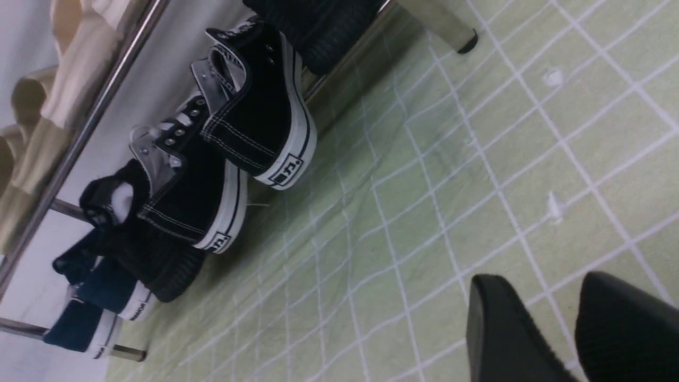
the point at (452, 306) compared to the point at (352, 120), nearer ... point at (452, 306)
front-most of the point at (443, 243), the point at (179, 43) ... point at (443, 243)
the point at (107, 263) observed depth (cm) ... 53.7
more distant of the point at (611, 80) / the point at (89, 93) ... point at (89, 93)
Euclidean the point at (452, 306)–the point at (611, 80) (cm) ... 16.1
